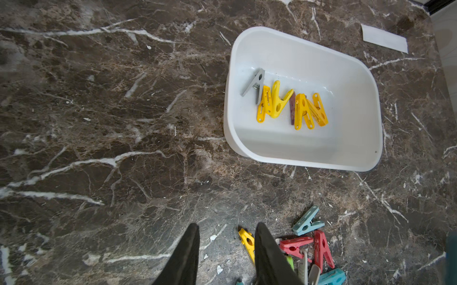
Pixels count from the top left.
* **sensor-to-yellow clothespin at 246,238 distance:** 0.22 m
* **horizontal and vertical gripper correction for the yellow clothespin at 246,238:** Right by 0.03 m, down by 0.12 m
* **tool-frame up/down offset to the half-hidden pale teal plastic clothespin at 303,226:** Down by 0.13 m
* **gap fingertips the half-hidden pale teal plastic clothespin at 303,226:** 0.20 m
